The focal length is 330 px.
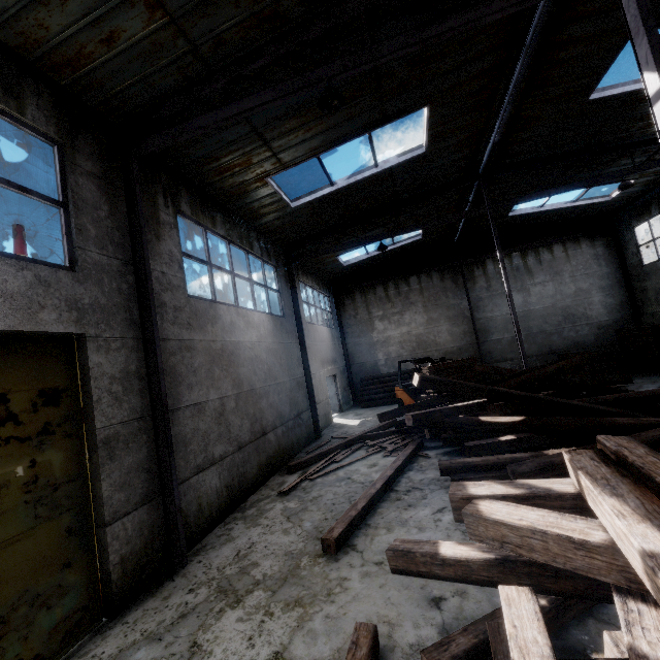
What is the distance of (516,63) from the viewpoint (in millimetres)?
7434

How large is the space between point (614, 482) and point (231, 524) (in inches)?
265

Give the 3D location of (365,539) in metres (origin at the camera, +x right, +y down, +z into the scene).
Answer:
(0.57, 3.34, 5.25)

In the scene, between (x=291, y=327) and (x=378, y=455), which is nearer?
(x=378, y=455)

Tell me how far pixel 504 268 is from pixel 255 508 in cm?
1083

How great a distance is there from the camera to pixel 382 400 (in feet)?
59.7

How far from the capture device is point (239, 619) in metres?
4.01

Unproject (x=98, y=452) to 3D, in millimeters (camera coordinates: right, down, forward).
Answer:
(-3256, 1718, 4641)

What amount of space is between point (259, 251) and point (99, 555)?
9.05 meters

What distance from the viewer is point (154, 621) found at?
13.9 feet

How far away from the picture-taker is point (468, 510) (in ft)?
7.98

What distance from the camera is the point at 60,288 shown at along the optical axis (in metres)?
4.57

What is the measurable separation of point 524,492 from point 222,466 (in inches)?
249

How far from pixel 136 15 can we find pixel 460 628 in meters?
8.53

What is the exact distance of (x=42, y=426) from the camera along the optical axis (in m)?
4.23

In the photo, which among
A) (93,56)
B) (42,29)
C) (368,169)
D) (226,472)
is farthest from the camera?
(368,169)

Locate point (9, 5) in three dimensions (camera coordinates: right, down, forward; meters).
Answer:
(-4.03, -4.08, 4.15)

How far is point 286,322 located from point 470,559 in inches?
409

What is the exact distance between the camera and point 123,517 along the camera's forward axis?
4805 mm

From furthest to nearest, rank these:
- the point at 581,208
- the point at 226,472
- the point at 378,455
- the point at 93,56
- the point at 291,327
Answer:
1. the point at 581,208
2. the point at 291,327
3. the point at 378,455
4. the point at 226,472
5. the point at 93,56

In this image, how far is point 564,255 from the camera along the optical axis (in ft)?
60.5

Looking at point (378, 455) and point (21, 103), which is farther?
point (378, 455)
